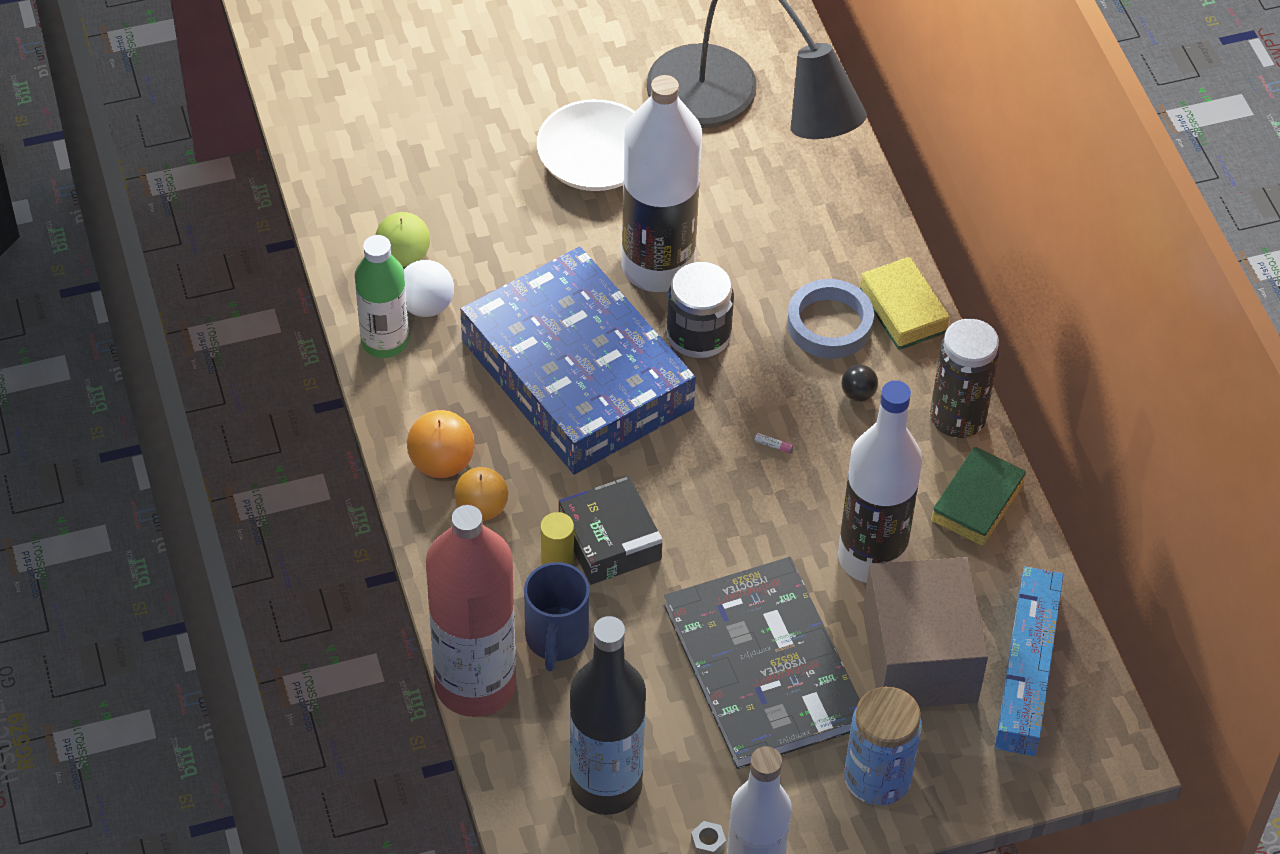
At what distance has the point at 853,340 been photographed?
133.38 inches

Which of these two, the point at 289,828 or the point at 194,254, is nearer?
the point at 289,828

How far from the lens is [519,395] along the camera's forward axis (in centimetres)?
332.4

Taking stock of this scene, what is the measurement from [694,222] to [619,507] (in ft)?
1.248

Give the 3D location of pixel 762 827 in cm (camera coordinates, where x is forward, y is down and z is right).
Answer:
(286.9, 39.5, 12.1)

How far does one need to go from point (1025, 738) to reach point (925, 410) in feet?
1.515

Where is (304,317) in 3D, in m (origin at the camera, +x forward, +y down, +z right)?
(4.618, -0.174, -0.532)

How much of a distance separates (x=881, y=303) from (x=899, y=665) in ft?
1.763

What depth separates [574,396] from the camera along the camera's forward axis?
3.284 metres

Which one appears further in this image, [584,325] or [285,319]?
[285,319]

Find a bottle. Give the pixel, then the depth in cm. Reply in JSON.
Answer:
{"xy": [471, 616], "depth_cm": 294.7}

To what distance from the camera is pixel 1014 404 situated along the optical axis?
143.42 inches

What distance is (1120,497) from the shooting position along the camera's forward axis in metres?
3.347

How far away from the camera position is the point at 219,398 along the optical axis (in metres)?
4.520

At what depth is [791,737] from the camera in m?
3.074

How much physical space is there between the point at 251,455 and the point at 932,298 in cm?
141.3

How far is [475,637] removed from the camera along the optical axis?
297.9 cm

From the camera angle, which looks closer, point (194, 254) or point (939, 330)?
point (939, 330)
